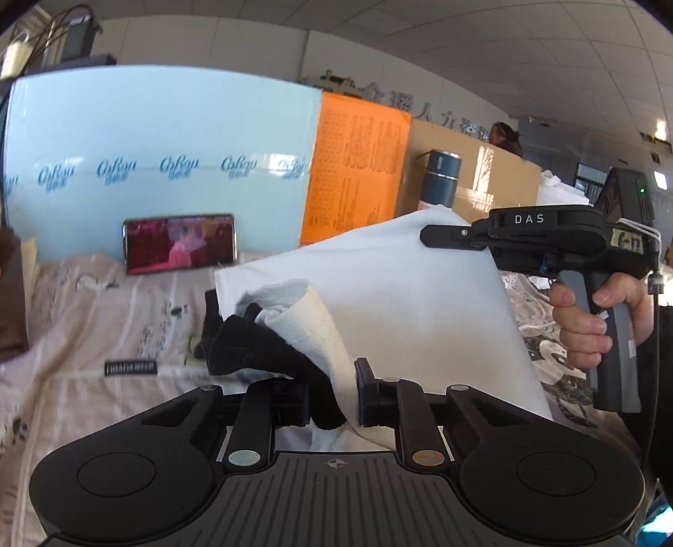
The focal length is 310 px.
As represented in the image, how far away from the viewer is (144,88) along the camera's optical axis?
0.27 m

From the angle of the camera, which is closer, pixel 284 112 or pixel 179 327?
pixel 179 327

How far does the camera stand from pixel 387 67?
11.903 ft

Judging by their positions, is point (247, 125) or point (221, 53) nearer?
point (247, 125)

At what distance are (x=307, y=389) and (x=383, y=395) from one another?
25 mm

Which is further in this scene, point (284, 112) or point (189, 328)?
point (284, 112)

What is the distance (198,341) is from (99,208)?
23.7cm

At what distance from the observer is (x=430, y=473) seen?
5.6 cm

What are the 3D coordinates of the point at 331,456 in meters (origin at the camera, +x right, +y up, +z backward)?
(-0.001, -0.036, -0.061)

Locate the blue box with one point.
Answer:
(160, 143)

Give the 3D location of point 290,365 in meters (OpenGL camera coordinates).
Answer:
(-0.016, -0.026, -0.103)

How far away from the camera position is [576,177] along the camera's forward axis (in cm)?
442.8

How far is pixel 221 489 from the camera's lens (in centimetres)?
4.9

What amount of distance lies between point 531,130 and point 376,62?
3425mm

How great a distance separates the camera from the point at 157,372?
20.0 cm

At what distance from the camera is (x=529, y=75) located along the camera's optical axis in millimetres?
2715

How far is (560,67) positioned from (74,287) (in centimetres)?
414.9

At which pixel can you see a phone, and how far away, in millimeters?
(180, 243), 371 millimeters

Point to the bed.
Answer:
[84,328]

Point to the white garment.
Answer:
(378, 286)

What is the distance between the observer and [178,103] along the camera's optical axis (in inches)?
12.07
